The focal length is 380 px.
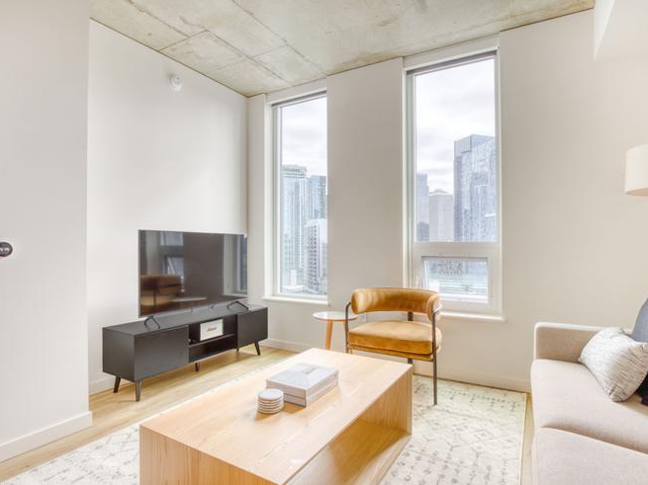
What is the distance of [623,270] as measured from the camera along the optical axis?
2668 mm

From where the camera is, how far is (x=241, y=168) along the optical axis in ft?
14.1

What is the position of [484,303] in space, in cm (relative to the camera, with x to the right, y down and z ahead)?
(133, 51, 320)

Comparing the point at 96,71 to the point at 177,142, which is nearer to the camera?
the point at 96,71

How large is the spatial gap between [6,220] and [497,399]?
130 inches

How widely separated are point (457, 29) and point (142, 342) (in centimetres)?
335

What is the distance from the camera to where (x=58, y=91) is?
2258mm

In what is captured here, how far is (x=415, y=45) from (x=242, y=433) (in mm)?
3201

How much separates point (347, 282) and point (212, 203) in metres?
1.60

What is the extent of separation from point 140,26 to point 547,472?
3658mm

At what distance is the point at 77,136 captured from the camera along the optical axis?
7.67ft

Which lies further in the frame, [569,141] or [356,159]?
[356,159]

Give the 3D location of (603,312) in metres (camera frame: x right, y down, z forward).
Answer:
(1.98, 0.50, 2.73)

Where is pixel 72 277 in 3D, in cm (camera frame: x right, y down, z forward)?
(-154, 21, 231)

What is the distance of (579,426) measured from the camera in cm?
146

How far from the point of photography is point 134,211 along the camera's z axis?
3.15 meters

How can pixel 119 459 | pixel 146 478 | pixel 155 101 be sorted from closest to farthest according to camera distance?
pixel 146 478 → pixel 119 459 → pixel 155 101

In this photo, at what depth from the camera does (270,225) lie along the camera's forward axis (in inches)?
170

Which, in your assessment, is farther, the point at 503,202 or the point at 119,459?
the point at 503,202

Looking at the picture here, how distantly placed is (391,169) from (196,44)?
2.00 m

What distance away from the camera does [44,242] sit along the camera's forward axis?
2.18 metres

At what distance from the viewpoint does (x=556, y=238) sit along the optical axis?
286 cm

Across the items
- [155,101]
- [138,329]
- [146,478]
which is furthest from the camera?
[155,101]
